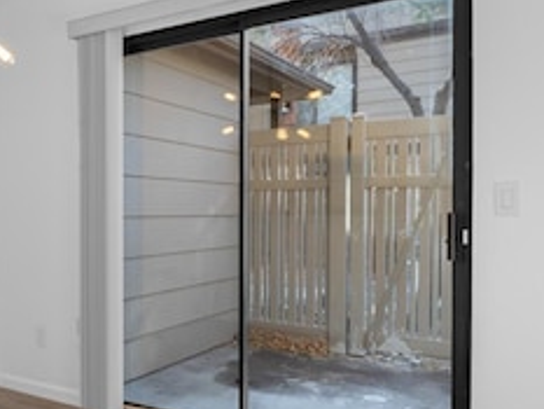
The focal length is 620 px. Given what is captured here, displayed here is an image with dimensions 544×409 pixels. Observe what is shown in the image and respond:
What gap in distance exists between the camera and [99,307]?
3.51 m

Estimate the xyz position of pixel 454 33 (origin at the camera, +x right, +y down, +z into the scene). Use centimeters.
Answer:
(70, -71, 296)

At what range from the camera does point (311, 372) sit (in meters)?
3.34

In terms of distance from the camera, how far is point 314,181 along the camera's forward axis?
10.8 feet

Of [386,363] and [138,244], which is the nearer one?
[386,363]

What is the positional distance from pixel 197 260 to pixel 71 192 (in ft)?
2.94

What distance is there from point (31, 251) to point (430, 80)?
8.18 ft

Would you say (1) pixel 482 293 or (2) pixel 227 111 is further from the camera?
(2) pixel 227 111

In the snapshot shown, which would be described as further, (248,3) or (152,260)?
(152,260)

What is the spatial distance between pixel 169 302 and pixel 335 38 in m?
1.81

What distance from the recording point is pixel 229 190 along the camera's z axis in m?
3.51

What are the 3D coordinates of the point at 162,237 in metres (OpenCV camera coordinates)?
(-0.69, 0.21, 3.85)

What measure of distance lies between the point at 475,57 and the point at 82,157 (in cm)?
203

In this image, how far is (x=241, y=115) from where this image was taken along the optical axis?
343 centimetres

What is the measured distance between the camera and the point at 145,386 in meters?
3.76

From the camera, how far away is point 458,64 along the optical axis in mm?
2940

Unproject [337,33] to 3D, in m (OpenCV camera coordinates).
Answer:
(0.27, -0.82, 3.23)

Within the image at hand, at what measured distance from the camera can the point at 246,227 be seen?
3407mm

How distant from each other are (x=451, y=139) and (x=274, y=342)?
1.29m

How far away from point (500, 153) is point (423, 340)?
863mm

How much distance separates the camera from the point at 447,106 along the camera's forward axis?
119 inches
